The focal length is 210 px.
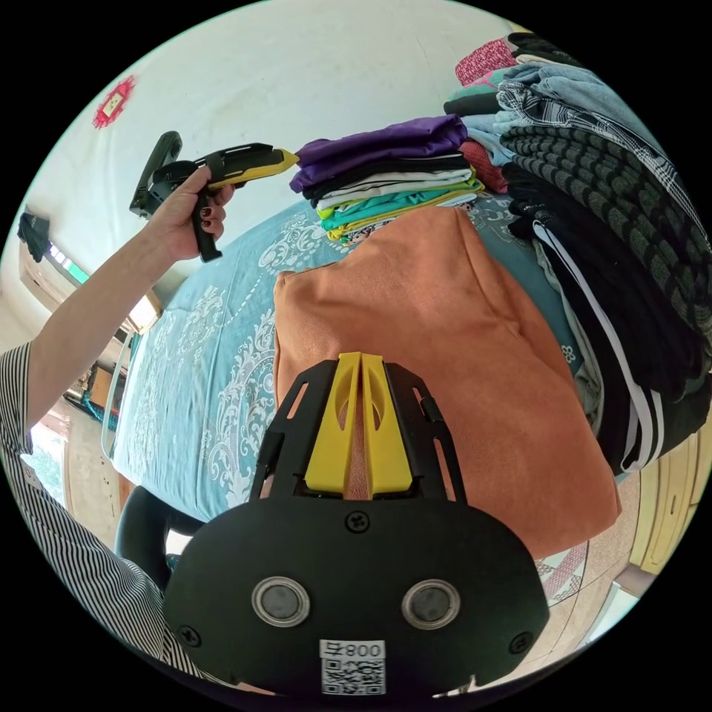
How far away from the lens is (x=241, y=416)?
319 mm

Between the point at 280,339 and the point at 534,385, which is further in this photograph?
the point at 280,339

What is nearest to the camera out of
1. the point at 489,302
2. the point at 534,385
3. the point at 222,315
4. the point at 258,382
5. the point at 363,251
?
the point at 534,385

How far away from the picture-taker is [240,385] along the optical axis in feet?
1.15

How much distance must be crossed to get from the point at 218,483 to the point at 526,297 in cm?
52.4

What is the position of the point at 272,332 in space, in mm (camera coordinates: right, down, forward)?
(-166, -55, 374)

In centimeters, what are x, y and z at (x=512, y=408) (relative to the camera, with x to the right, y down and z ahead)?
(12.0, 3.6, 13.4)

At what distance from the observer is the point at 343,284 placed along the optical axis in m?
0.25

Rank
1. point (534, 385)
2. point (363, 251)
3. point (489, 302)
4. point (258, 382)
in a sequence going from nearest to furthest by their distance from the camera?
point (534, 385) → point (489, 302) → point (363, 251) → point (258, 382)

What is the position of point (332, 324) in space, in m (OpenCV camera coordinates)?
(-0.029, -0.041, 0.223)

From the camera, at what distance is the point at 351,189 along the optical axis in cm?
28.6

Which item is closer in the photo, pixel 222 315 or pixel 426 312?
pixel 426 312

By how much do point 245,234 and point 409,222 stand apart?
0.81 metres

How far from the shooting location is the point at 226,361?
1.308 ft

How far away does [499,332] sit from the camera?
16.8cm

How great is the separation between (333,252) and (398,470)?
0.45 m

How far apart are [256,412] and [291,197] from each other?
81.1 centimetres

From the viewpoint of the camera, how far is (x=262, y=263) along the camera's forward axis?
1.702 ft

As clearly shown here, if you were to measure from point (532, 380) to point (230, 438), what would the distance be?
0.42 metres

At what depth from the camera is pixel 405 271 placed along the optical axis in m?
0.22

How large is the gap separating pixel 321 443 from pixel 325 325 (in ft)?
0.56

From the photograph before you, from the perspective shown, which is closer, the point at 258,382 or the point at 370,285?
the point at 370,285

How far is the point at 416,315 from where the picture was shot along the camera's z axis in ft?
0.66
